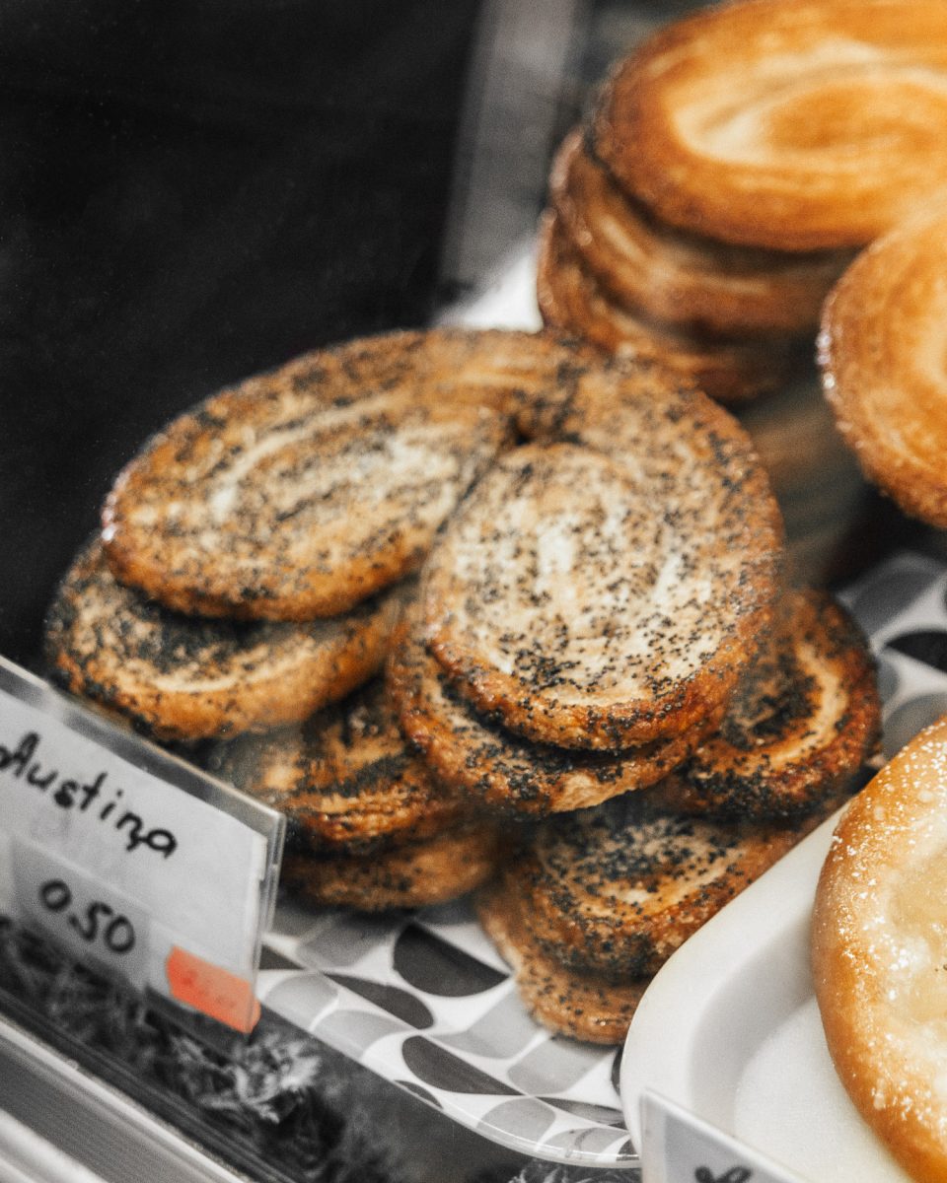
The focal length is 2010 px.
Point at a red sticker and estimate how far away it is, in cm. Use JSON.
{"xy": [212, 990], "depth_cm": 33.4}
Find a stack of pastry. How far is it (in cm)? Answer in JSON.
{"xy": [485, 644], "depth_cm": 34.4}
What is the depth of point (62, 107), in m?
0.341
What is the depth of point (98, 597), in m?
0.376
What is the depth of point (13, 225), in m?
0.335
